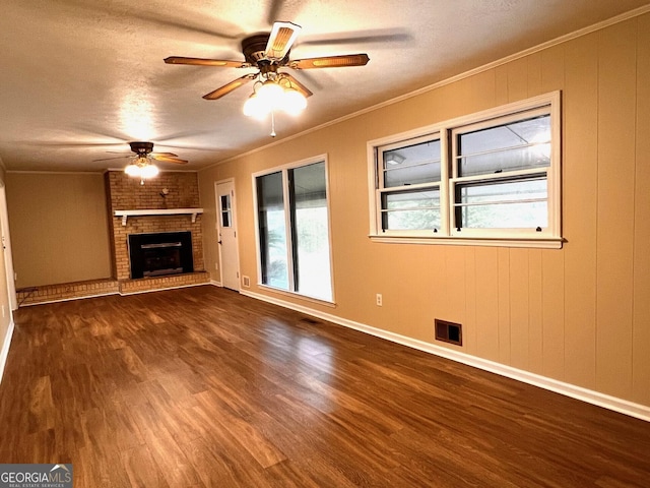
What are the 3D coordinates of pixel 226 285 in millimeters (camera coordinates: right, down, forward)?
(-1833, 769, 7426)

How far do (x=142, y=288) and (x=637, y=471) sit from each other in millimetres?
7278

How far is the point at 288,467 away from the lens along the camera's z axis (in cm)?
205

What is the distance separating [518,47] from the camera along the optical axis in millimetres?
2664

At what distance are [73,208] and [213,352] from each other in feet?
17.4

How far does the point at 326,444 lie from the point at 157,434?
104cm

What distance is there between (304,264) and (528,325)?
3.11 m

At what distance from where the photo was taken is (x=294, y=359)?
3.58m

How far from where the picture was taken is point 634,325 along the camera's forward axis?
235cm

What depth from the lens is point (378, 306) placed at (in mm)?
4113

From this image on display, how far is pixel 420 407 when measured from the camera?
2.61 m

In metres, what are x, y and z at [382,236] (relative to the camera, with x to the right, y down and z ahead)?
(0.58, -0.08, 3.99)

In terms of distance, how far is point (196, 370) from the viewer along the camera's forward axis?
3.41m

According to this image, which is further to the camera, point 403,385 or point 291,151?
point 291,151

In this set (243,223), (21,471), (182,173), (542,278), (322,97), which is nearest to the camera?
(21,471)

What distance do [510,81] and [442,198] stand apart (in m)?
1.00

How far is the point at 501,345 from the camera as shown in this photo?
3053mm

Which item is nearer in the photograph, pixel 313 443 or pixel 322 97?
pixel 313 443

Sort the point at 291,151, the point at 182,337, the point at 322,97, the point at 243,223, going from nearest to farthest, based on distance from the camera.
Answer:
1. the point at 322,97
2. the point at 182,337
3. the point at 291,151
4. the point at 243,223

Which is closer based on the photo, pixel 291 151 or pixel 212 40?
pixel 212 40

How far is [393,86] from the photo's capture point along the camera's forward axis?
3.38 metres

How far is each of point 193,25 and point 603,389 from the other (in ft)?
10.7

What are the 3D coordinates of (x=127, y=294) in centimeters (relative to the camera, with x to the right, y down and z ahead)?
(-356, 91, 716)
